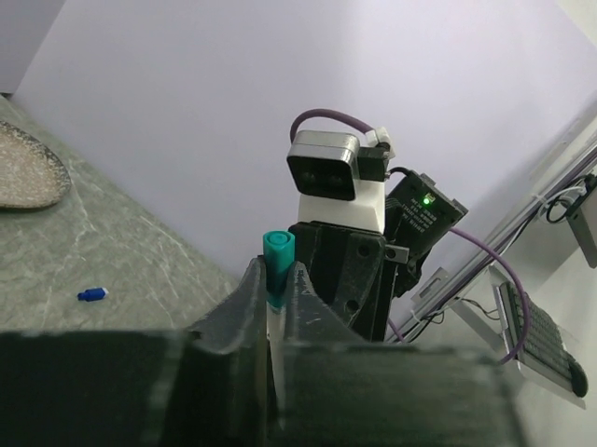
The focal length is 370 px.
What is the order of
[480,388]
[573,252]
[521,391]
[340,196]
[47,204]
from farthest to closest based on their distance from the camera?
[521,391]
[573,252]
[47,204]
[340,196]
[480,388]

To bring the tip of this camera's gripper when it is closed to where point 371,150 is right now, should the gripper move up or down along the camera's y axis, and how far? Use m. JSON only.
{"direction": "up", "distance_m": 0.063}

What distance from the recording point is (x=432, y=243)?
0.293m

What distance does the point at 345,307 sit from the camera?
209 millimetres

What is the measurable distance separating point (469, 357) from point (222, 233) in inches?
32.49

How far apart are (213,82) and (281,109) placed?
153mm

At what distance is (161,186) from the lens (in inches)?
32.28

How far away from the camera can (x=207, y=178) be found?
0.810 m

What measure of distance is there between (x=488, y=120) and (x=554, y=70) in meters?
0.155

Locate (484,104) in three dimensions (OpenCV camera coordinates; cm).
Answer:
(38.7, -25.1, 74.8)

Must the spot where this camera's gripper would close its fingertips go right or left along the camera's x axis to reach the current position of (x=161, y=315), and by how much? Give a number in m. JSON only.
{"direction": "left", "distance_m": 0.199}

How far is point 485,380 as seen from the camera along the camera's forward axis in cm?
3.1

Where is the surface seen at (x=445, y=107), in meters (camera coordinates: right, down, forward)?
(0.307, -0.246, 0.753)

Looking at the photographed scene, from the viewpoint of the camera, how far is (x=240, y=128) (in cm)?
78.2

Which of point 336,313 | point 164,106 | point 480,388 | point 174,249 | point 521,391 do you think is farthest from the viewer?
point 521,391

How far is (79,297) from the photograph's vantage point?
465mm

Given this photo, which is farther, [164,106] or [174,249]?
[164,106]

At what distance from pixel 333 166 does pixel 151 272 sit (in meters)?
0.494

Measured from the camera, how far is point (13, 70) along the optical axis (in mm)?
753

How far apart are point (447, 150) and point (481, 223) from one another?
0.182 m

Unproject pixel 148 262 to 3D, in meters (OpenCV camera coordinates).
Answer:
(-0.259, 0.063, 0.636)

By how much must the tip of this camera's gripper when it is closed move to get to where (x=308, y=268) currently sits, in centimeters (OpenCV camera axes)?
(1.3, 0.9, 7.5)

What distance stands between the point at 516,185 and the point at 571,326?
424 mm

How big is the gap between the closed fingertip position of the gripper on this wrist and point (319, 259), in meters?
0.085

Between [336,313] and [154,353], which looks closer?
[154,353]

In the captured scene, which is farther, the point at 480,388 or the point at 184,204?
the point at 184,204

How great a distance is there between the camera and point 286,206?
0.815 m
